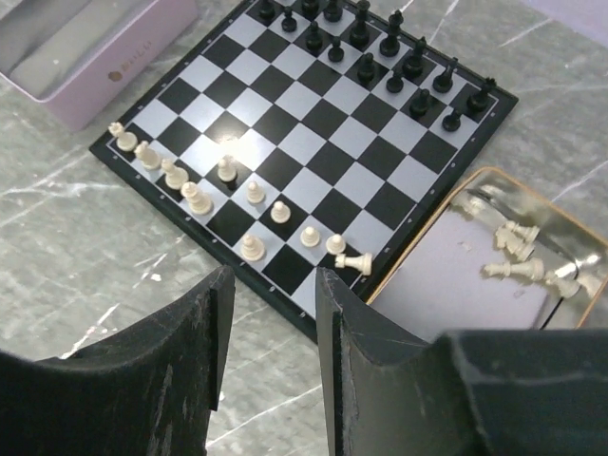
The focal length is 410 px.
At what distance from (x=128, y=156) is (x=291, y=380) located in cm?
24.3

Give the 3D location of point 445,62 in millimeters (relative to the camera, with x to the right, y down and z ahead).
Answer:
(133, -157, 392)

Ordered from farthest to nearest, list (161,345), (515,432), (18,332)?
1. (18,332)
2. (161,345)
3. (515,432)

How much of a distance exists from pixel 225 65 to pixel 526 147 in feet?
0.961

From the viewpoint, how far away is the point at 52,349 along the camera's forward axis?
33.6 centimetres

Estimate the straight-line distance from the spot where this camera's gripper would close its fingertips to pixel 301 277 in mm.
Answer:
185

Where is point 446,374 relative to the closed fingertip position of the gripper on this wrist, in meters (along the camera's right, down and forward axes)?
(0.025, -0.004, -0.109)

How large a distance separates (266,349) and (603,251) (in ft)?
0.864

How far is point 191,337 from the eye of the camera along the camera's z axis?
0.104 m

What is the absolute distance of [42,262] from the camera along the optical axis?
360 millimetres

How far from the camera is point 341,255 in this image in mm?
329

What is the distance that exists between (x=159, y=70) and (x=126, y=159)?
0.111m

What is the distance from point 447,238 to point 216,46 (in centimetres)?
28.9

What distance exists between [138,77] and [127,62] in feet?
0.072

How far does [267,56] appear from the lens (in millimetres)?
400

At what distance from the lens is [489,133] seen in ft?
1.208

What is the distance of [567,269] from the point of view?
13.40 inches

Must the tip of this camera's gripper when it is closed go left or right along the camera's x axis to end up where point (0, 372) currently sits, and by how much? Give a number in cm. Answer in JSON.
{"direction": "left", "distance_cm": 1.9}

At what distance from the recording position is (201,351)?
11.6 centimetres

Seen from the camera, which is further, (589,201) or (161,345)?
(589,201)

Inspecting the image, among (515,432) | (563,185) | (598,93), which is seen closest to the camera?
(515,432)

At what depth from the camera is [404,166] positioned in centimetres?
36.0

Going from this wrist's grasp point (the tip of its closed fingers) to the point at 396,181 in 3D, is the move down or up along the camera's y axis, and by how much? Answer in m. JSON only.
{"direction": "up", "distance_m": 0.057}

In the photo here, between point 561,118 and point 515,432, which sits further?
point 561,118

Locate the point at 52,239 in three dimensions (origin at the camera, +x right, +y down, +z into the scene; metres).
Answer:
(-0.230, 0.011, 0.366)

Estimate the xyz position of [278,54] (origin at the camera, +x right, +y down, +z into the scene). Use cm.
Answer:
(-2.5, -16.9, 40.0)

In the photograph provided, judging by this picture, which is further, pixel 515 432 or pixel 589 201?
pixel 589 201
